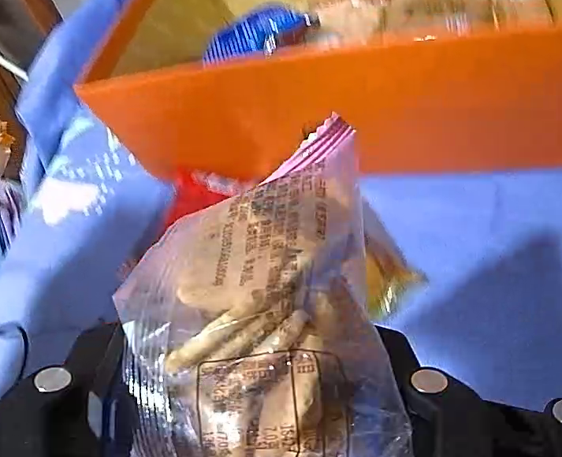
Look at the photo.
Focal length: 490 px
camera-to-point (131, 72) distance (mm)	355
the pink-edged biscuit bag at (264, 339) distance to camera (mm)	83
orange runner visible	No.
